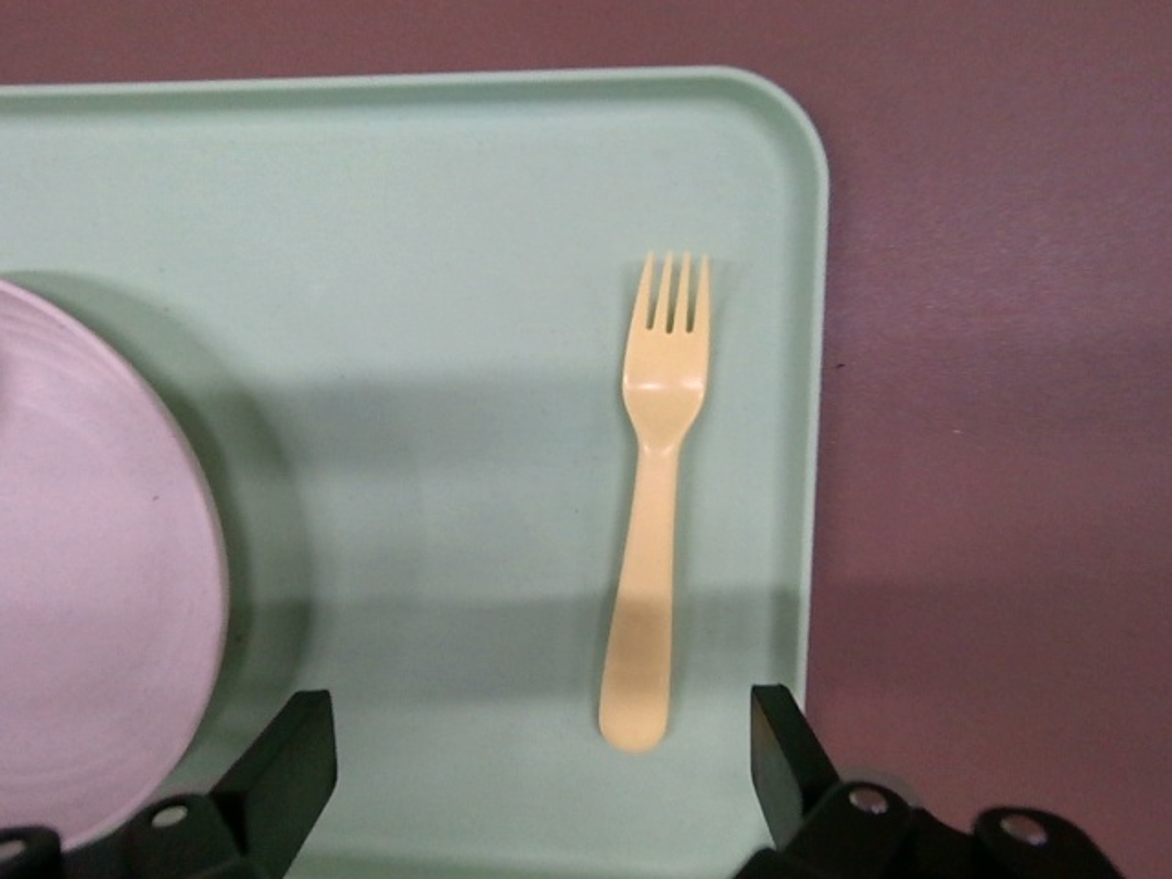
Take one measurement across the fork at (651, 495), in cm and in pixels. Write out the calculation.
Real span: about 15.7 cm
Endpoints: (623, 749), (677, 263)
Span in pixels = sqrt((677 - 623)^2 + (749 - 263)^2) = 489 px
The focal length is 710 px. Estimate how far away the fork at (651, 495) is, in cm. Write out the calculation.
Distance = focal length * real span / span in pixels = 710 * 15.7 / 489 = 22.8 cm
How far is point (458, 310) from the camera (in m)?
0.224
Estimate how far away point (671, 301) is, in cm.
21.7
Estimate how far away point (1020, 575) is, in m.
0.221
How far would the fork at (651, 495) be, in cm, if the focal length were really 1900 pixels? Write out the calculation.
Distance = focal length * real span / span in pixels = 1900 * 15.7 / 489 = 61.0 cm
